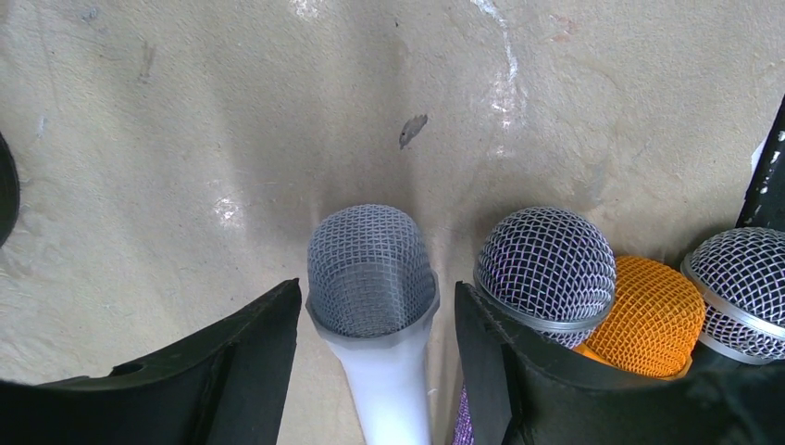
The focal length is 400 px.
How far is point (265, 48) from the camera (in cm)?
13.0
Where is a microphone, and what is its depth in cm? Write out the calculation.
Location: (371, 305)
Edges: (313, 322), (430, 327)
Size in the image = √((430 - 313)² + (327 - 322)²) = 117 px
Actual size ≈ 4.1 cm
Depth = focal length · actual size / size in the image = 400 · 4.1 / 117 = 14.0 cm
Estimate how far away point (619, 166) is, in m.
0.160
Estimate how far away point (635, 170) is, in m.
0.161
